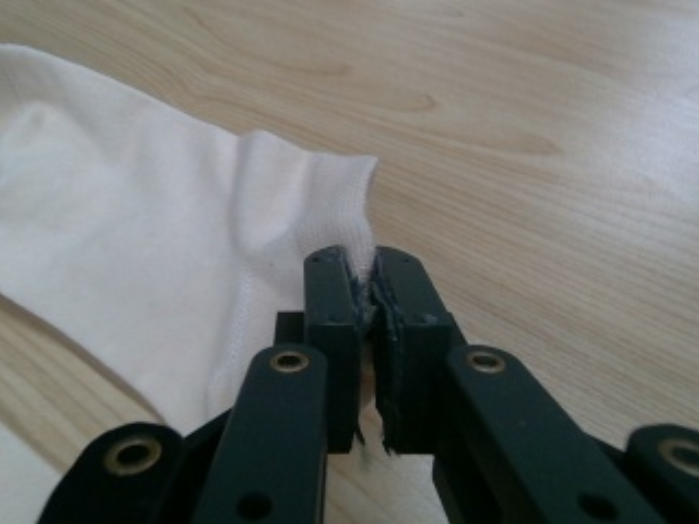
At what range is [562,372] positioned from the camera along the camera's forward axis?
0.442 feet

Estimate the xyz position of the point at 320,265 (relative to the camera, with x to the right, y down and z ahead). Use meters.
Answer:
(-0.006, 0.001, 0.093)

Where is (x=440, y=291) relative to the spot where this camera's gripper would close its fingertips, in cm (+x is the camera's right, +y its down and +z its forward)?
(2.6, 0.3, 3.5)

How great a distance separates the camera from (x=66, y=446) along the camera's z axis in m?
0.124

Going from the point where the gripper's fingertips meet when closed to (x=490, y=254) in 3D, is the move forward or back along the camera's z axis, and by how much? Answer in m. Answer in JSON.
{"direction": "forward", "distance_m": 0.043}

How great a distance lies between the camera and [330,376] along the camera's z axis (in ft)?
0.249

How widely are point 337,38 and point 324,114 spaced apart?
5.1 centimetres

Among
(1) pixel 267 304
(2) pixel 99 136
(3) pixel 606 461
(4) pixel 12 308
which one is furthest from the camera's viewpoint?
(2) pixel 99 136

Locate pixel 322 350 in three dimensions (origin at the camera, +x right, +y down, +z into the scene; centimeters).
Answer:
(-0.4, 1.4, 7.5)

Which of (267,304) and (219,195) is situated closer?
(267,304)

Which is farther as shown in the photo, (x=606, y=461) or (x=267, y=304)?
(x=267, y=304)

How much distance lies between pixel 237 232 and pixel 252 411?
8.8cm

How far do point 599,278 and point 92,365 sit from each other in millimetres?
153

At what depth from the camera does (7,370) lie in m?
0.136

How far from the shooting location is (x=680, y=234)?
0.158m

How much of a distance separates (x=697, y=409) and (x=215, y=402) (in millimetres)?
124

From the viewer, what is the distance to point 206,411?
0.111m

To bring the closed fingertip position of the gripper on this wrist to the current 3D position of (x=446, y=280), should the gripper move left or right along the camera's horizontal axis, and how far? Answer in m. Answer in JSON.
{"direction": "right", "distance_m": 0.028}

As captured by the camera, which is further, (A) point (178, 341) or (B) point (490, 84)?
(B) point (490, 84)

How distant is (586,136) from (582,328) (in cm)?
8.0

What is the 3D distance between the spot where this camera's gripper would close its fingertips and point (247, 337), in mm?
30

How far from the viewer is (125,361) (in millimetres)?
125

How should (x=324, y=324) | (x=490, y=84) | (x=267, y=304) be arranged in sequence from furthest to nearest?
(x=490, y=84)
(x=267, y=304)
(x=324, y=324)

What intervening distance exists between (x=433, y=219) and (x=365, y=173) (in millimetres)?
60

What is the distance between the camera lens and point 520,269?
5.99 inches

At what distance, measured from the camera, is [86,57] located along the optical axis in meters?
0.215

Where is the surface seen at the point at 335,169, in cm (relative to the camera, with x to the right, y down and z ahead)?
(-0.4, -2.2, 11.4)
